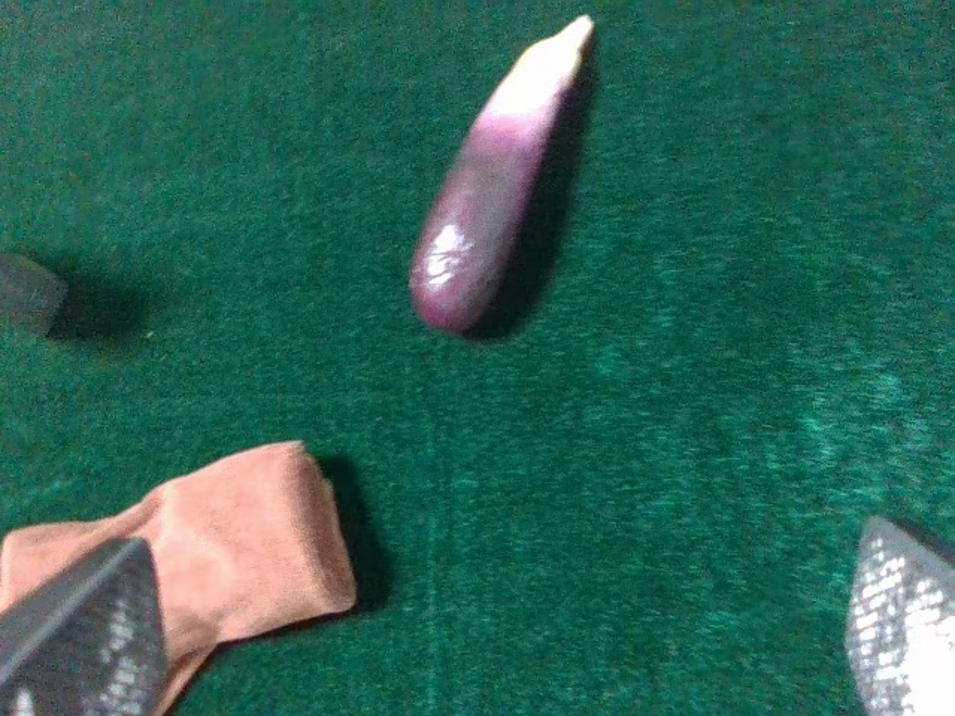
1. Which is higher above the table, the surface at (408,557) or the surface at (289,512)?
surface at (289,512)
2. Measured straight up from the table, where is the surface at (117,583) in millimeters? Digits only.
332
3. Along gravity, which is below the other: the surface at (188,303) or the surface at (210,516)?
surface at (188,303)
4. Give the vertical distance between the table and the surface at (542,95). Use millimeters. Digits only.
27
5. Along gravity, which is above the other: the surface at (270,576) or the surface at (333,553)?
surface at (270,576)
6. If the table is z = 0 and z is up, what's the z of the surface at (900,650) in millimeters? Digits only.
316
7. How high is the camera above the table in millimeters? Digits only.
429
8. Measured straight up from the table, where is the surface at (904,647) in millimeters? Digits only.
317
